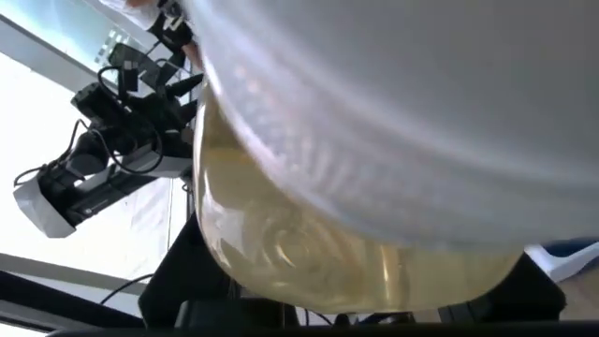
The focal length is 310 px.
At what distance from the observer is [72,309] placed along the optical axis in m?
0.312

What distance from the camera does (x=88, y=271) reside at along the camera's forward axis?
1217mm

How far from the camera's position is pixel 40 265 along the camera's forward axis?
112.9 centimetres

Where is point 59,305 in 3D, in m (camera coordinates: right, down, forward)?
(-0.244, 0.142, 0.303)

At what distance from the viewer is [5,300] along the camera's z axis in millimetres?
270

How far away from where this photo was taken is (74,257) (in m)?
1.220

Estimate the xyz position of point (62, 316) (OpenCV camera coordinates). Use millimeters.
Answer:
(-240, 153, 302)

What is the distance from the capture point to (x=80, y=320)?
315 millimetres

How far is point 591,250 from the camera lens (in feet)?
0.847

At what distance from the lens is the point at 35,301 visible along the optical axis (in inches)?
11.29

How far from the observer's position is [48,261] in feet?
3.819

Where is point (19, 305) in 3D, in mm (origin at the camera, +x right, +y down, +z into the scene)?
(-260, 130, 277)
